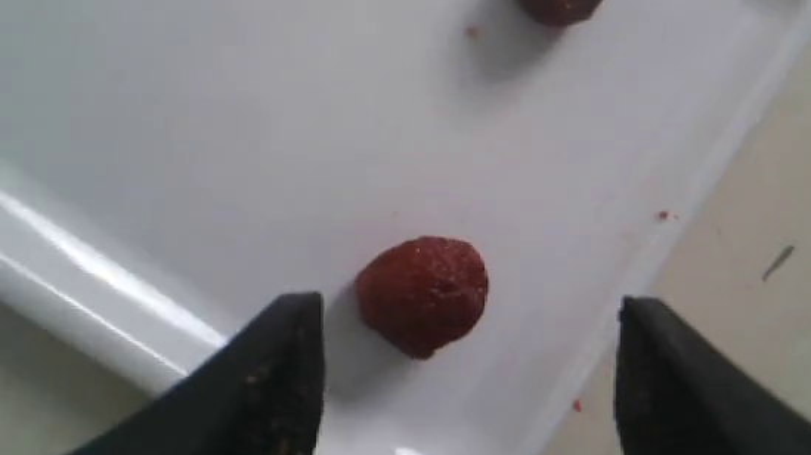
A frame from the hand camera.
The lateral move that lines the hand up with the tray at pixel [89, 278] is 79 mm left.
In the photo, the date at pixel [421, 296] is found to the left of the gripper.
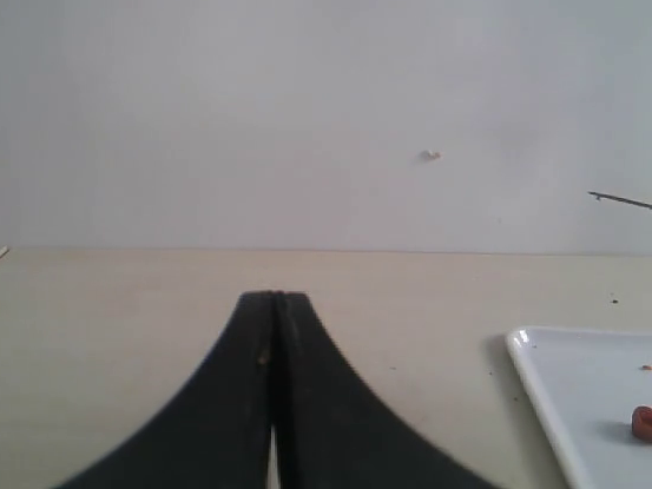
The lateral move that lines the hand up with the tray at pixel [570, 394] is 233 mm right.
